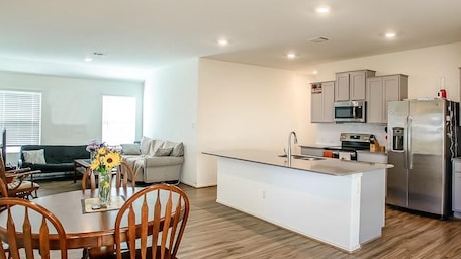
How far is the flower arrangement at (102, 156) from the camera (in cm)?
260.9
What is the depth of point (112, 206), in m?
2.619
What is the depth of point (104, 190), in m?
2.598
